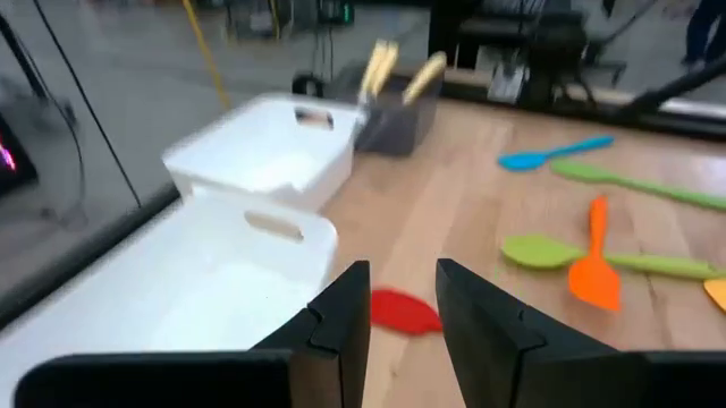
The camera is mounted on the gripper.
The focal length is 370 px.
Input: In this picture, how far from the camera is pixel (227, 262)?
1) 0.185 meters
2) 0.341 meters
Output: 2
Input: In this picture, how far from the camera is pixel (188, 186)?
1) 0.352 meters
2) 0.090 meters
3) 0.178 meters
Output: 1
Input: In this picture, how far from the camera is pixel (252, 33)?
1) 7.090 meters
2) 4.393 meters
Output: 2
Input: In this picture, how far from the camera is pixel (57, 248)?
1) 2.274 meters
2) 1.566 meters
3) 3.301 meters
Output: 2
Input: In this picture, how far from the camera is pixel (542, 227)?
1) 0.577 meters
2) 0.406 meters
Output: 2
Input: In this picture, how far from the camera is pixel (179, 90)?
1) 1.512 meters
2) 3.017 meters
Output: 2
